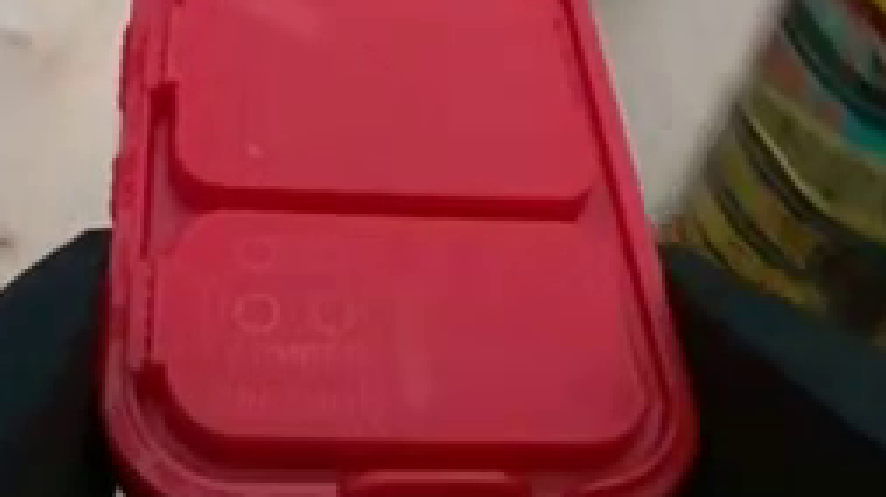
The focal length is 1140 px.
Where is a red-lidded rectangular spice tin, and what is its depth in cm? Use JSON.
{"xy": [393, 299], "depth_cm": 8.7}
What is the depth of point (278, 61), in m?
0.101
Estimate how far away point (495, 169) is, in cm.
9.5
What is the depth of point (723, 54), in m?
0.250
